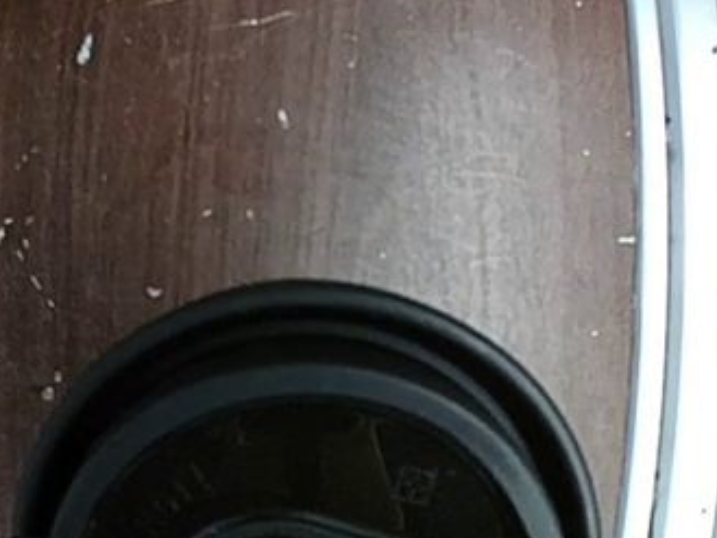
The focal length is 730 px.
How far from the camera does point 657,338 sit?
0.236 meters

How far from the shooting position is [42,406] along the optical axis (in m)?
0.201

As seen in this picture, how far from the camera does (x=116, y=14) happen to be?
0.678ft

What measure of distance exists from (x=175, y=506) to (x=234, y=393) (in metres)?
0.017

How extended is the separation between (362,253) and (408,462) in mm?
130

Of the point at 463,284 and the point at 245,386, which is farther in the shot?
the point at 463,284

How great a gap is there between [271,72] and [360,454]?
0.151 m

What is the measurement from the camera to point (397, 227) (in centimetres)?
22.1

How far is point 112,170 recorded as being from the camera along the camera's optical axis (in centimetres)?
20.6

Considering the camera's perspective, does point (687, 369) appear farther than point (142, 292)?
Yes

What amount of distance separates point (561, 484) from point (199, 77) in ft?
0.526

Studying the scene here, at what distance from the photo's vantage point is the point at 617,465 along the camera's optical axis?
0.233 meters

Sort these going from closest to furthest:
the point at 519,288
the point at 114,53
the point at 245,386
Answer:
the point at 245,386 → the point at 114,53 → the point at 519,288

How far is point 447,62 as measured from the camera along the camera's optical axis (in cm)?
22.5

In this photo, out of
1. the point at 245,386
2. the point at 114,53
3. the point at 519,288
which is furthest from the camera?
the point at 519,288

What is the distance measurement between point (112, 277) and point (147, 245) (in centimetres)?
1.4

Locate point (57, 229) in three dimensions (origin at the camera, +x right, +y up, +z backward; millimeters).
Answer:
(-88, 11, -203)

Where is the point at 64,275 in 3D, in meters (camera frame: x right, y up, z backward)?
(-0.086, -0.003, -0.203)

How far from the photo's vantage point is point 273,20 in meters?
0.215

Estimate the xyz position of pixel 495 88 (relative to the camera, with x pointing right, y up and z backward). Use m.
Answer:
(0.045, 0.057, -0.228)

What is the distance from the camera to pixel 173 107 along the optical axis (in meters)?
0.209

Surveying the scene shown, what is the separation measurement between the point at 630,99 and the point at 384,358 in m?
0.182
